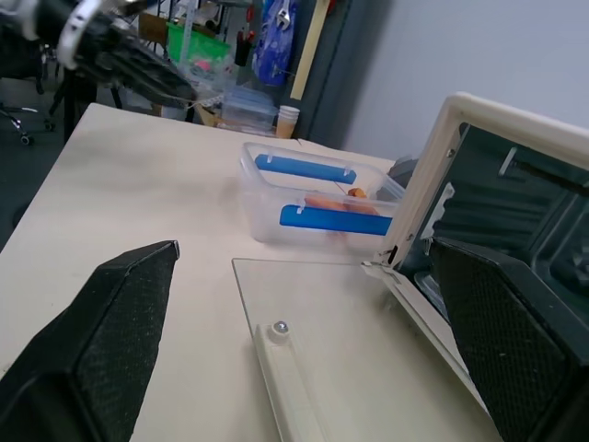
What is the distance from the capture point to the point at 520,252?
388mm

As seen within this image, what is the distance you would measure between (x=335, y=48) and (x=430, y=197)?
88.9 cm

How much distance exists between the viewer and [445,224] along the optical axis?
325mm

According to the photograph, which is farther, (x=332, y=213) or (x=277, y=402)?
(x=332, y=213)

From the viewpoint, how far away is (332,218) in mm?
367

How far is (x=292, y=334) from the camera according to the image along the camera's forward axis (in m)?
0.271

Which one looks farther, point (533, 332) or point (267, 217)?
point (267, 217)

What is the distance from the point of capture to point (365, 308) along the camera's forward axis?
327 mm

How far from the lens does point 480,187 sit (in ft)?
1.043

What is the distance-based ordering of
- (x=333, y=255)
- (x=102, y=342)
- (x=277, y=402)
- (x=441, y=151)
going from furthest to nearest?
(x=333, y=255)
(x=441, y=151)
(x=277, y=402)
(x=102, y=342)

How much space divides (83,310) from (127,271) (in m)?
0.012

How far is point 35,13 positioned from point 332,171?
36.1cm

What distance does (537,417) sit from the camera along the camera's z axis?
0.062m

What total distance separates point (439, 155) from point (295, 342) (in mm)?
186

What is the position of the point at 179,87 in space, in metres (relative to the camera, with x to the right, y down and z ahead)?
(-0.102, -0.125, 0.339)

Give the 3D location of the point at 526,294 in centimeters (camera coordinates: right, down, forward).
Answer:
(4.3, 1.3, 6.6)

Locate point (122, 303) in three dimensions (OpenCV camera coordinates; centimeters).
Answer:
(-3.1, 1.6, 6.8)

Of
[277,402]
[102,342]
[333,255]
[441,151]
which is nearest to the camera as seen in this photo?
[102,342]

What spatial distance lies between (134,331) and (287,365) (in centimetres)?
17.2

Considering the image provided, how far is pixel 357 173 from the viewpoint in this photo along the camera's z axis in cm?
52.7

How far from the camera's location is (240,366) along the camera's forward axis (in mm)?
234

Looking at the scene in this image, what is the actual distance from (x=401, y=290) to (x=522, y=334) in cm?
24.8
